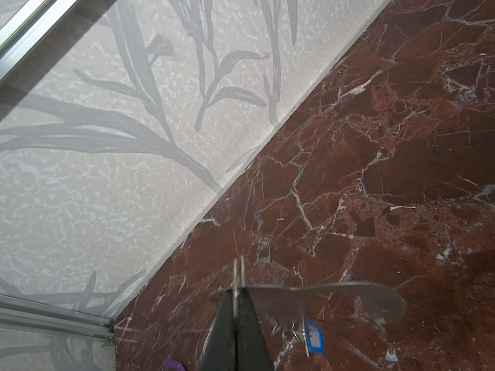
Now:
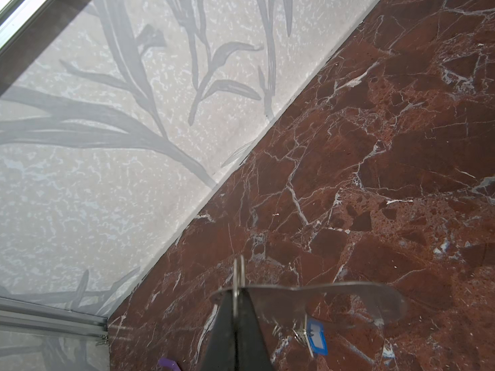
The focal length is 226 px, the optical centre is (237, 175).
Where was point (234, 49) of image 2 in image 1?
[240, 57]
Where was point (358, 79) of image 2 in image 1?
[362, 86]
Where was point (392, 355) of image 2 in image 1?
[395, 359]
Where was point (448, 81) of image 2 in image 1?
[450, 89]
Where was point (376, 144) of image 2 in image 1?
[380, 151]
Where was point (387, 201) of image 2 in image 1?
[391, 207]
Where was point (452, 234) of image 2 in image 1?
[455, 240]
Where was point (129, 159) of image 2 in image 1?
[137, 164]
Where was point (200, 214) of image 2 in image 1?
[205, 218]
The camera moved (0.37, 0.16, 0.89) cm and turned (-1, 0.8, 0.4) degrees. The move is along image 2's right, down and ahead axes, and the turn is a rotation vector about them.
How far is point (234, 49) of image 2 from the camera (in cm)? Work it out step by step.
Same point in image 1: (240, 57)
Lens distortion: small, but non-square pixels can throw off triangulation
Estimated depth ≈ 44.3 cm
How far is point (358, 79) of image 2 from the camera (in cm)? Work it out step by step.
Same point in image 1: (362, 86)
Lens distortion: small, but non-square pixels can throw off triangulation
Estimated depth ≈ 42.6 cm
